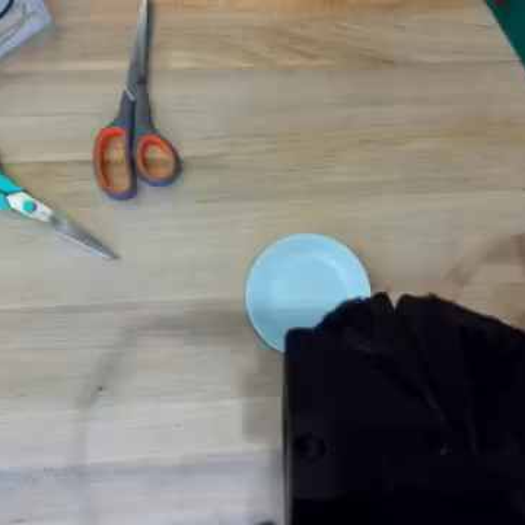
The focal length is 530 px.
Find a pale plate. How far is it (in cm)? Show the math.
Location: (304, 285)
Opposite edges: (248, 315), (350, 250)
Size in the image = sqrt((350 - 248)^2 + (315 - 250)^2) = 121 px
Actual size ≈ 11.2 cm
Depth = focal length * actual size / size in the image = 530 * 11.2 / 121 = 49.1 cm
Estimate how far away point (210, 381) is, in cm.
47.7
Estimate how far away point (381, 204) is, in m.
0.51
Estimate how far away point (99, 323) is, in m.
0.48
